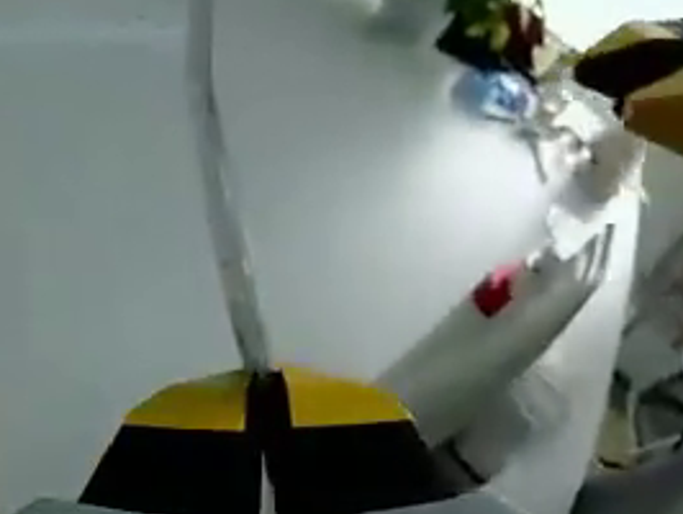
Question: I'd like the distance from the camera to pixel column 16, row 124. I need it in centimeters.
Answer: The camera is 30.9 cm from pixel column 16, row 124.

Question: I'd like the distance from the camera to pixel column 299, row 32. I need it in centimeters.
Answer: Estimated at 71.5 cm.

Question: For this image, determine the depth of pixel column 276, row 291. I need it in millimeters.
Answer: 349 mm, roughly.

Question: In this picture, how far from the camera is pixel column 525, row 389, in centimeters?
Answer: Approximately 20.9 cm.

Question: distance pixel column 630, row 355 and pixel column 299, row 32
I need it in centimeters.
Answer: Best guess: 186.3 cm.

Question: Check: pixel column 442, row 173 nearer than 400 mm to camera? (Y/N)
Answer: N

